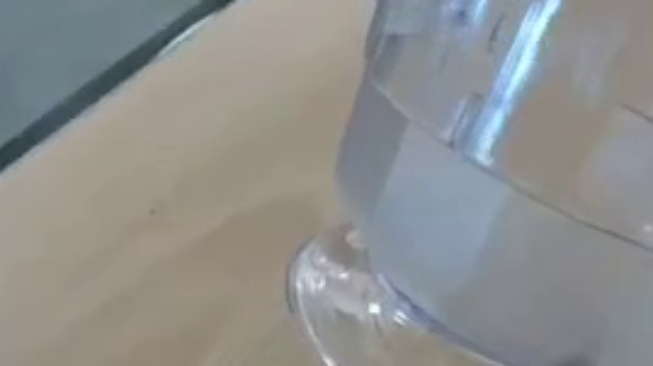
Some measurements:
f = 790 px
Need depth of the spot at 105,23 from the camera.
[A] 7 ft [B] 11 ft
A

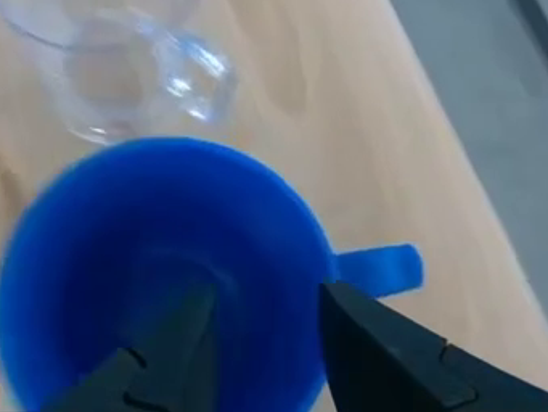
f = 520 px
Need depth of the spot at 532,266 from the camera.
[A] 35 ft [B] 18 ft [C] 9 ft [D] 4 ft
D

